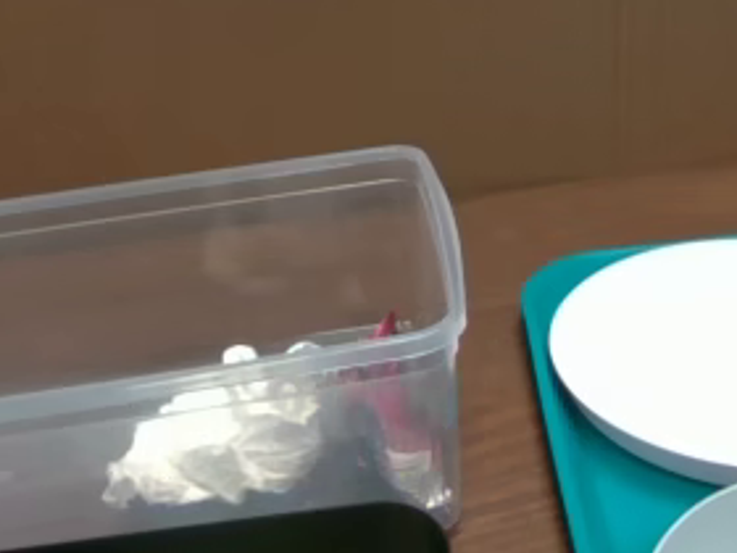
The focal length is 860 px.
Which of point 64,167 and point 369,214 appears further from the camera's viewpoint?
point 64,167

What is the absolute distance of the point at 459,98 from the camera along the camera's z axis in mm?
585

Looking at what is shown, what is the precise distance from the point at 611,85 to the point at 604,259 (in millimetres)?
168

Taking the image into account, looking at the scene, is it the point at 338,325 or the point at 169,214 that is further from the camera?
the point at 338,325

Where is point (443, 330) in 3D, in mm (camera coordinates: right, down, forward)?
(25, 18, 274)

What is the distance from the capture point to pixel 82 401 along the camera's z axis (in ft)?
0.888

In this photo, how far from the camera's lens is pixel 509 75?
22.74 inches

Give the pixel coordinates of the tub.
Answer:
(77,314)

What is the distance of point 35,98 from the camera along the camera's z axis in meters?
0.593

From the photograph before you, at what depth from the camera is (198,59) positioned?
1.892 ft

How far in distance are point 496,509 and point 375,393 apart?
9.0 cm

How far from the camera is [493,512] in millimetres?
329

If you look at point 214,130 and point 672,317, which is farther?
point 214,130

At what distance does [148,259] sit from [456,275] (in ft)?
0.664

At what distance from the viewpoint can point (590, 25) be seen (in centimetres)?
56.0

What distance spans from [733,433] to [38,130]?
0.485 m

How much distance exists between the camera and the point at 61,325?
459mm

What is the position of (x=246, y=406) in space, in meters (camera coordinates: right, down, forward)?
(-0.039, 0.042, 0.278)
